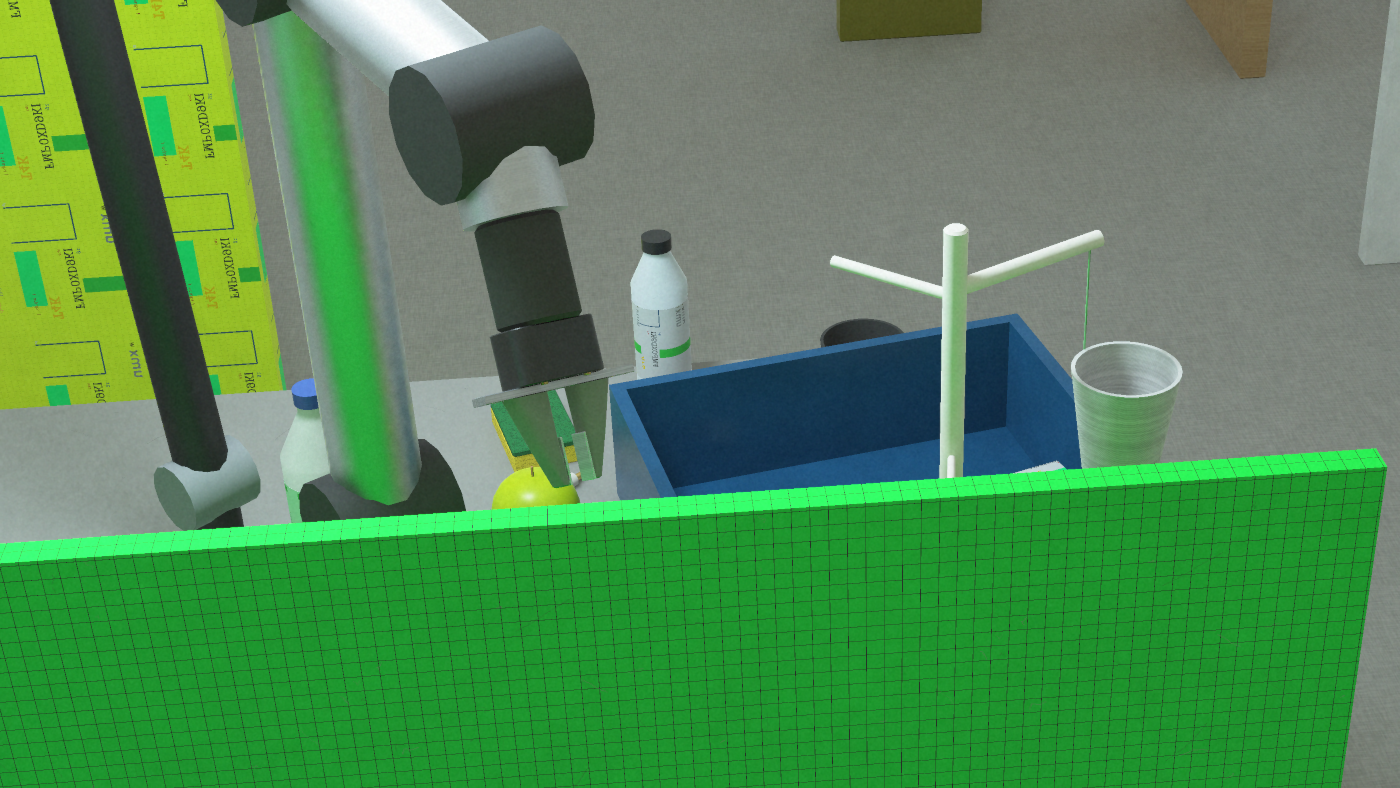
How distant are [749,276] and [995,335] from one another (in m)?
2.161

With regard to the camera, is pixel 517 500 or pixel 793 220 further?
pixel 793 220

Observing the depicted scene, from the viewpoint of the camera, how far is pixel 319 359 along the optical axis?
1.623m

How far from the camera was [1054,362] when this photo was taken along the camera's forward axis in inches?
77.49

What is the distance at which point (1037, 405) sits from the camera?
200.2 cm

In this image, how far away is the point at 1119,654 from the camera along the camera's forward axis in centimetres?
130.1

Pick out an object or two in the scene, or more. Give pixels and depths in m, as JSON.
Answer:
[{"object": "bottle", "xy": [660, 309], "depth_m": 2.129}]

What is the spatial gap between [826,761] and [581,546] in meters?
0.223

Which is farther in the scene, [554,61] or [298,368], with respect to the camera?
[298,368]

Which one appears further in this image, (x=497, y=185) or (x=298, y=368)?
(x=298, y=368)

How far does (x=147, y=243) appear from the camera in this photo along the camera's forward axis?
5.751ft

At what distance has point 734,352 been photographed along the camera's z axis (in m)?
3.936

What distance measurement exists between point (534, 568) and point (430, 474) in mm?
474

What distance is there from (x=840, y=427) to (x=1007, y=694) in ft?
2.462

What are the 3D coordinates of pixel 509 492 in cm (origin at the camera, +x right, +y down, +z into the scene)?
(-17.0, 8.8, 192.0)

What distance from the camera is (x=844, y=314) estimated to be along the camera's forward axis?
159.02 inches

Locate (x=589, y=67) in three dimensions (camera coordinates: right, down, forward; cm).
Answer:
(-26.3, -77.8, 512.0)

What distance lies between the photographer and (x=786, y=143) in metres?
4.703
